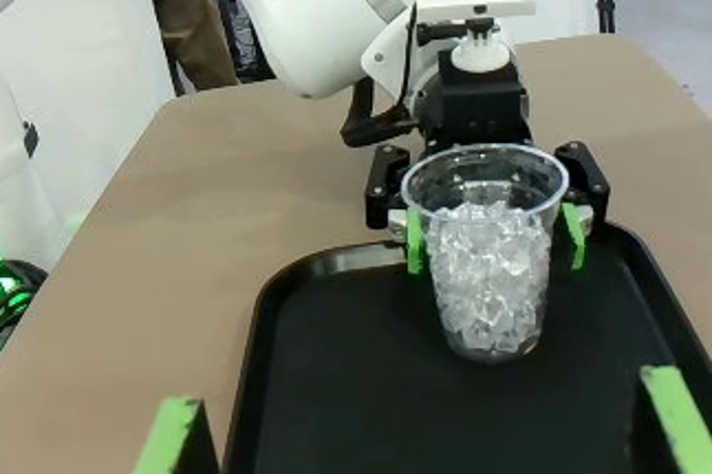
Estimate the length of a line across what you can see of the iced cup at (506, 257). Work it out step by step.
True size ≈ 12.1 cm
Edge pixels: (472, 145), (534, 345)
Size in the image = √((534 − 472)² + (345 − 145)²) = 209 px
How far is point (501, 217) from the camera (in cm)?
39.7
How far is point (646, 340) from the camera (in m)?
0.414
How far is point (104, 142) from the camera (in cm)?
201.0
